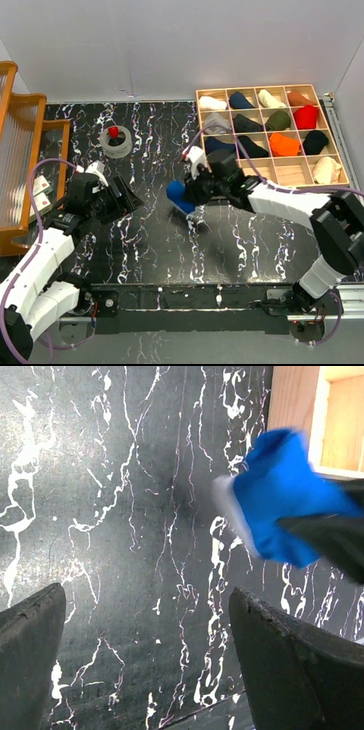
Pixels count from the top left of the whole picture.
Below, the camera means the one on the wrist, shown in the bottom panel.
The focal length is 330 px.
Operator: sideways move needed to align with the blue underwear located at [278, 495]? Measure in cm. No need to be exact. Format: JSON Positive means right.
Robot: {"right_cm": 9}
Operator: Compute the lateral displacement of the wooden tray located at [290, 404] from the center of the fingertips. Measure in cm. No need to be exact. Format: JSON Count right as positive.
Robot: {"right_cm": 14}
